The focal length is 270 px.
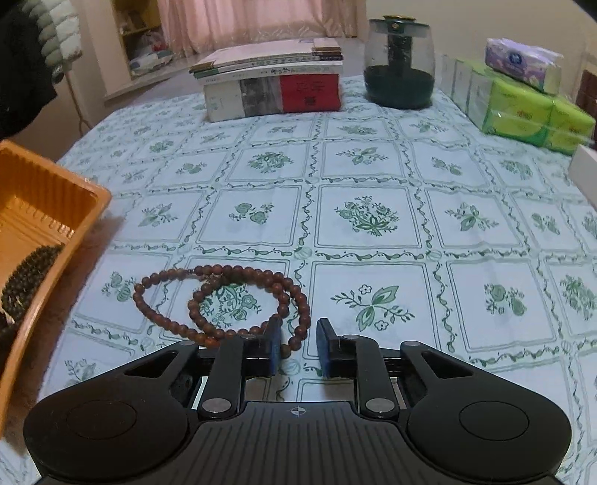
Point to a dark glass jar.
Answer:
(399, 63)

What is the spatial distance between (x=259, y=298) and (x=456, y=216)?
176 millimetres

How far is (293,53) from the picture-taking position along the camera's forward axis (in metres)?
0.323

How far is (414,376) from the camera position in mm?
70

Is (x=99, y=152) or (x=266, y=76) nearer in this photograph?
(x=266, y=76)

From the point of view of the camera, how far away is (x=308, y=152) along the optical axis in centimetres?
29.6

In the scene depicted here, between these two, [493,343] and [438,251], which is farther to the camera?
[438,251]

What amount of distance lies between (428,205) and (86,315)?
0.311m

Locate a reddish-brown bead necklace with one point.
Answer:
[223, 298]

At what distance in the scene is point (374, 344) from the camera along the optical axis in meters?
0.089

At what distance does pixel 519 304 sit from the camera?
14.9 centimetres

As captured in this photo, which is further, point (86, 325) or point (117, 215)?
point (117, 215)

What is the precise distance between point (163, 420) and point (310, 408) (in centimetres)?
3.3

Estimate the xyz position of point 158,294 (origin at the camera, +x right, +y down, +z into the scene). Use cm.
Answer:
(-10.6, 2.7, 19.2)

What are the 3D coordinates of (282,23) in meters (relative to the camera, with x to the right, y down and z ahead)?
(-0.104, -1.580, 1.383)

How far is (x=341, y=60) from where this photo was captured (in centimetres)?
33.0

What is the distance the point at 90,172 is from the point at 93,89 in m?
1.355

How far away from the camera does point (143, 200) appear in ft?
0.898

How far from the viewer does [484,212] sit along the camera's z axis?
21.0 cm
